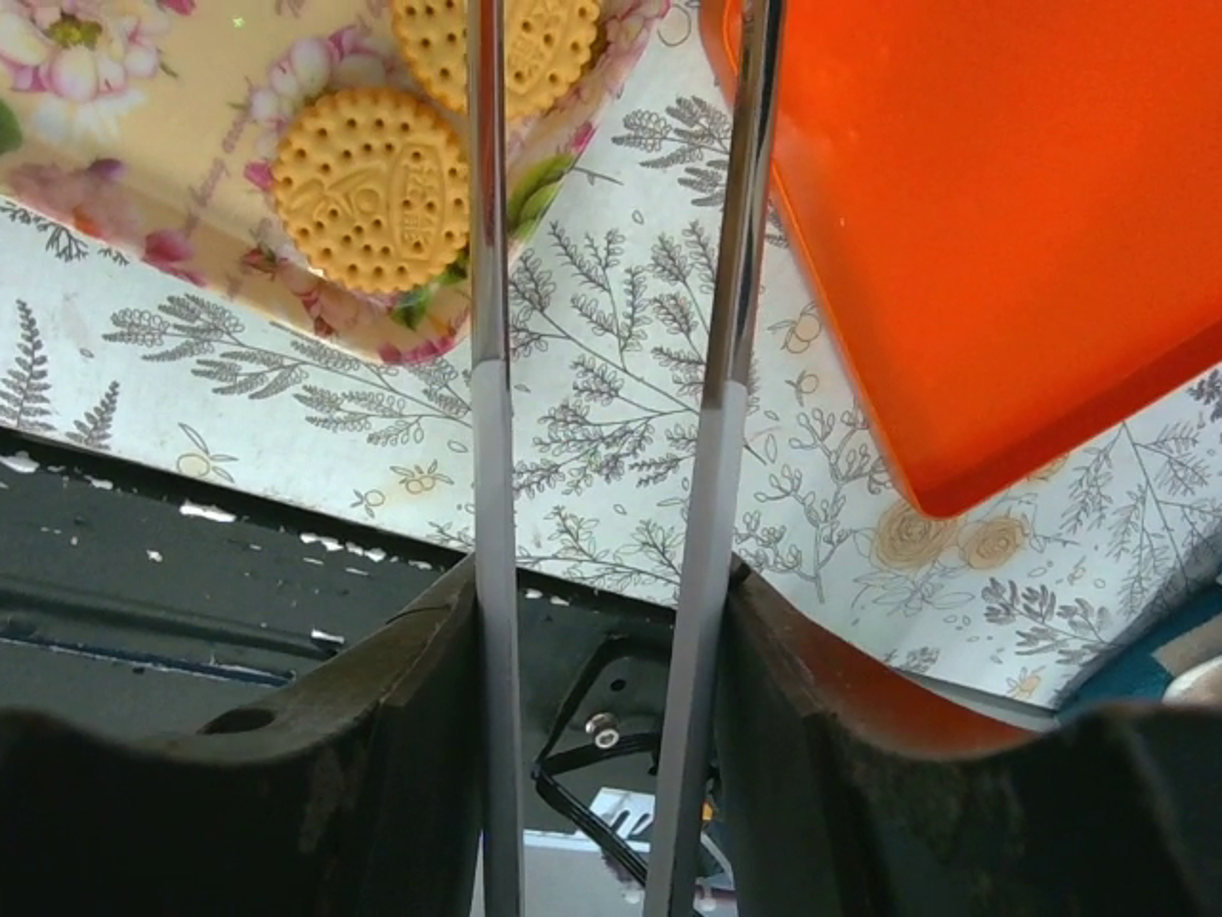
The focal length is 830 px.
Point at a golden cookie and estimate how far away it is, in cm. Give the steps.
Location: (367, 170)
Opposite edges: (371, 88), (371, 293)
Span in the image = 293 - 88 = 205 px
Real span ≈ 4.8 cm
Depth = focal length × real span / span in the image = 830 × 4.8 / 205 = 19.4 cm
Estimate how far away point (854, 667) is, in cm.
9.2
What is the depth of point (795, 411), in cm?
28.0
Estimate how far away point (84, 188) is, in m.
0.19
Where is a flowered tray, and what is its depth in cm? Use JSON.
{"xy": [104, 106], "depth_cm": 18.5}
